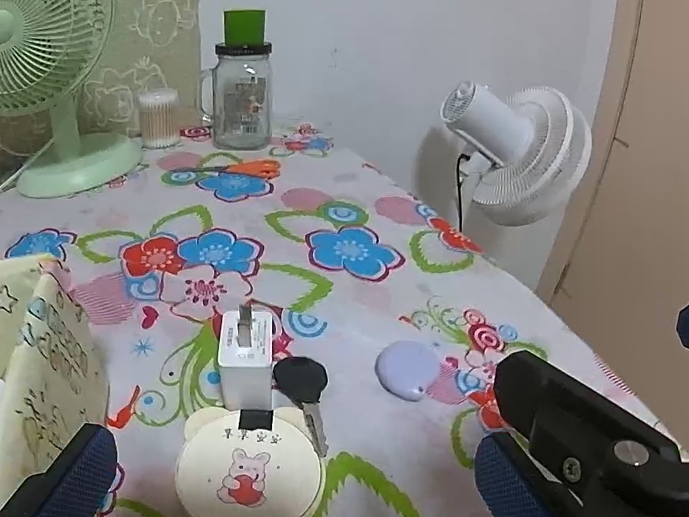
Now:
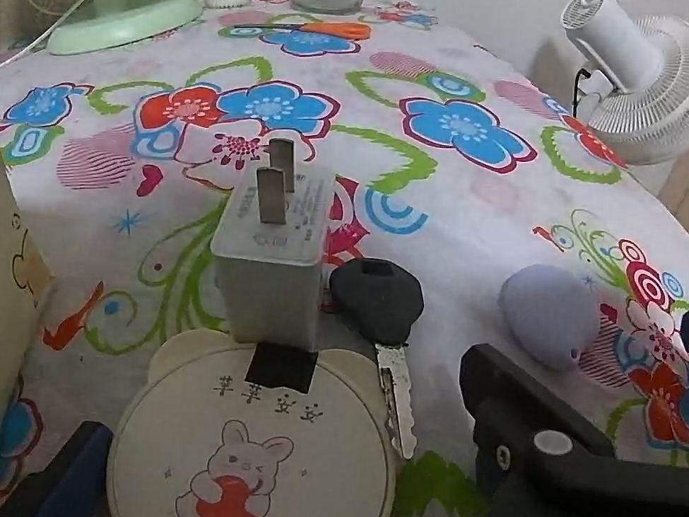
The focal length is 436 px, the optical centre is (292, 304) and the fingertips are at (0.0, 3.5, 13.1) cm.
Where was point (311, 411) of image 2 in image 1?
[275, 438]
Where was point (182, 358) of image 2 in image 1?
[201, 423]
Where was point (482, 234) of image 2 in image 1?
[363, 328]
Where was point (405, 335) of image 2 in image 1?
[317, 396]
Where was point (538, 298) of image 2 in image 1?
[399, 362]
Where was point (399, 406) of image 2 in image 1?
[318, 432]
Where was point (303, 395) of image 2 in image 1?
[269, 431]
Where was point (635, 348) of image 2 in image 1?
[471, 379]
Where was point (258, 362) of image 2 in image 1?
[242, 419]
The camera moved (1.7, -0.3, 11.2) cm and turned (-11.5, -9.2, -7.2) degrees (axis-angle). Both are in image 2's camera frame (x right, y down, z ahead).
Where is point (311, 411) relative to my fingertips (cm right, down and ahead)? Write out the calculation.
Match in image 1: (275, 438)
Lens distortion: too large to triangulate
Depth ≈ 11.2 cm
Right of the camera = (x − centre x) × depth ÷ focal length = (311 − 292) × 11.2 ÷ 436 = 0.5 cm
Down from the camera = (y − centre y) × depth ÷ focal length = (411 − 304) × 11.2 ÷ 436 = 2.7 cm
Offset = (right, down, depth) − fingertips = (0.5, 2.7, 11.2) − (0.0, 3.5, 13.1) = (0.5, -0.8, -1.9) cm
Is that point where the fingertips would close? maybe
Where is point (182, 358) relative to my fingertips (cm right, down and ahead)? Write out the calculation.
Match in image 1: (201, 423)
Lens distortion: small
Corrected for the turn = (201, 423) rotated by (11.5, 9.2, 7.2) degrees = (266, 324)
Shift in x = 266 − 182 = 84 px
Pixels from centre = 266 − 292 = -26 px
Depth = (focal length × move right − pixels from centre × move ahead) ÷ shift = (436 × 1.7 − (-26) × 11.2) ÷ 84 = (741.2 − (-291.2)) ÷ 84 = 1032.4 ÷ 84 = 12.3 cm
Right of the camera = (x − centre x) × depth ÷ focal length = (182 − 292) × 12.3 ÷ 436 = -3.1 cm
Down from the camera = (y − centre y) × depth ÷ focal length = (358 − 304) × 12.3 ÷ 436 = 1.5 cm
Offset = (right, down, depth) − fingertips = (-3.1, 1.5, 12.3) − (0.0, 3.5, 13.1) = (-3.1, -2.0, -0.8) cm
Is that point where the fingertips would close? no
